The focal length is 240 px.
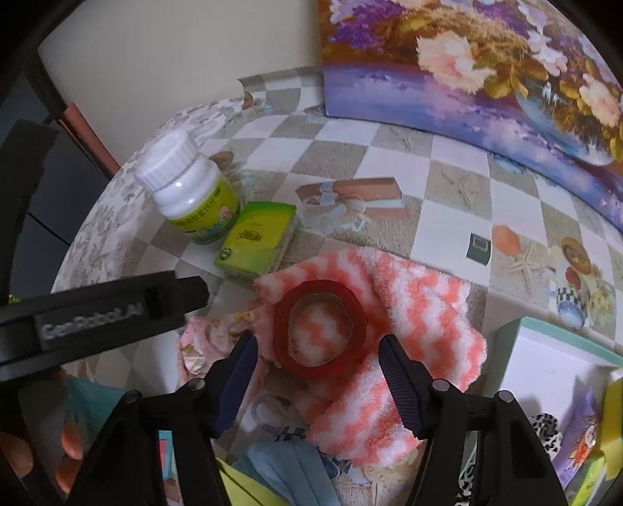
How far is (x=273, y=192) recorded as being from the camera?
0.735 ft

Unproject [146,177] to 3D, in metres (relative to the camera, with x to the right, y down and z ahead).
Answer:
(-0.114, -0.065, 0.121)

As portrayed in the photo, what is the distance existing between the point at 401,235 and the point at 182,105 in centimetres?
64.8

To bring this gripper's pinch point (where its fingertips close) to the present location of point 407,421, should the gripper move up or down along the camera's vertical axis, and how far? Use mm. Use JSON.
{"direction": "down", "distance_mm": 17}

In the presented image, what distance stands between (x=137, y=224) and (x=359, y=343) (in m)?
0.326

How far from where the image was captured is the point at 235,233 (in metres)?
0.181

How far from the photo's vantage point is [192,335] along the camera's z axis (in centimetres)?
15.8

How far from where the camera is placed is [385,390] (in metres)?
0.112

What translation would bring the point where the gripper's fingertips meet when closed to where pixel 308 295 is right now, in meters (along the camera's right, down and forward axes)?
(-0.005, -0.024, 0.010)

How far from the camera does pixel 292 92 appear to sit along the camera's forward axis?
296mm

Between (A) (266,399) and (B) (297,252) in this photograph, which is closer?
(A) (266,399)

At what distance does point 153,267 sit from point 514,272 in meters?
0.345

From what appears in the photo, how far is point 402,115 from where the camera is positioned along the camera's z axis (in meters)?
0.223

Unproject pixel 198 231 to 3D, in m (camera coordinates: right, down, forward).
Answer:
(-0.095, -0.035, 0.175)

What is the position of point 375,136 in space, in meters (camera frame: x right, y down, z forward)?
(0.068, -0.156, 0.234)

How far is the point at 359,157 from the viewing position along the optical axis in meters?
0.223

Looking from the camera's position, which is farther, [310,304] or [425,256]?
[425,256]

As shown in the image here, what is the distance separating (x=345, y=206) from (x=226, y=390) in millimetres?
170

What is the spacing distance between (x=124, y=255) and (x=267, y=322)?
0.840 feet

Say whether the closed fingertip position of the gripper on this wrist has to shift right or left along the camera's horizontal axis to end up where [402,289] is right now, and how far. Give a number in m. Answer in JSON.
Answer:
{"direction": "right", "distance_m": 0.044}

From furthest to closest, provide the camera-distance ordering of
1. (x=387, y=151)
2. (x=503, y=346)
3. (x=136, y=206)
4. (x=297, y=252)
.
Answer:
(x=136, y=206) → (x=387, y=151) → (x=297, y=252) → (x=503, y=346)

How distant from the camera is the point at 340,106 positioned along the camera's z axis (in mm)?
248

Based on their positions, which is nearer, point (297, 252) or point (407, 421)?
point (407, 421)

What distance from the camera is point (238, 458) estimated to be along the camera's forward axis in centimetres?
12.3

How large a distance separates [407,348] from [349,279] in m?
0.053

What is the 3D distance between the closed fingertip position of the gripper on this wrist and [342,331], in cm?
1.5

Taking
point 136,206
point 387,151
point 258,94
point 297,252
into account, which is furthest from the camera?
point 258,94
